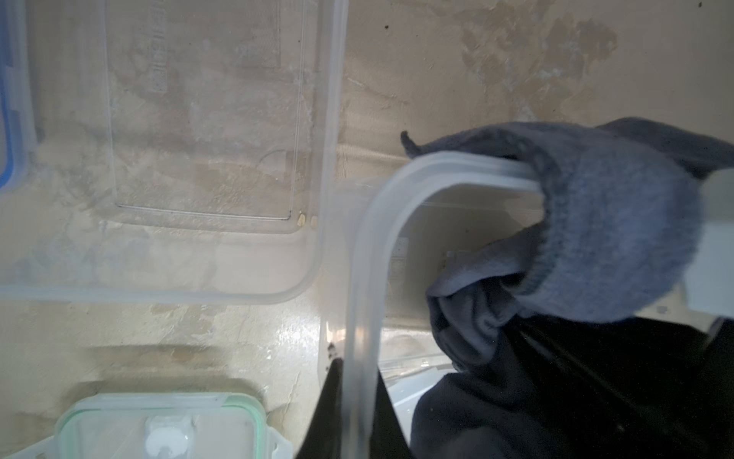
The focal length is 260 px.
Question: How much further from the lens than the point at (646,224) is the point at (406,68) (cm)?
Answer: 11.1 centimetres

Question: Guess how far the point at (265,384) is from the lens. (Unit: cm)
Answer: 20.0 centimetres

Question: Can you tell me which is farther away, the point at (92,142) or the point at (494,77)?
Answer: the point at (494,77)

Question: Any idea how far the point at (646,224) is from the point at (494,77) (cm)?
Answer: 16.0 centimetres

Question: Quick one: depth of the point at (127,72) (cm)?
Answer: 15.5 centimetres

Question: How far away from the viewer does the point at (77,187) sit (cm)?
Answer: 16.1 centimetres

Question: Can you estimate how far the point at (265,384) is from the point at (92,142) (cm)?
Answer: 19.3 centimetres

